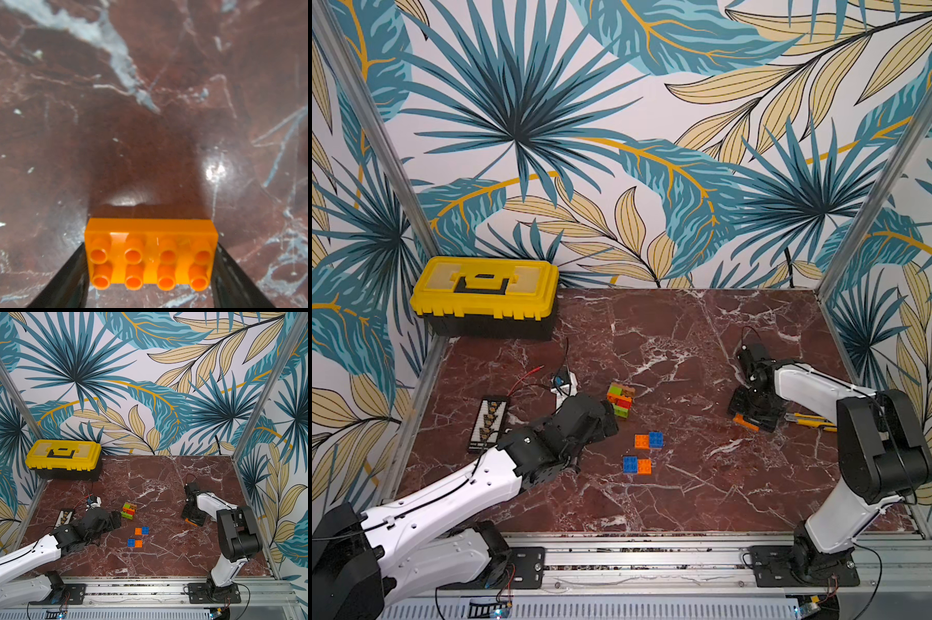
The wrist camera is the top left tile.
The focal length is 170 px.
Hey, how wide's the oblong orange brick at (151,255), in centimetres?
3.2 centimetres
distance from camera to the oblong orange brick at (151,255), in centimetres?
8.6 centimetres
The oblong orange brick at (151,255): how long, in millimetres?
62 millimetres
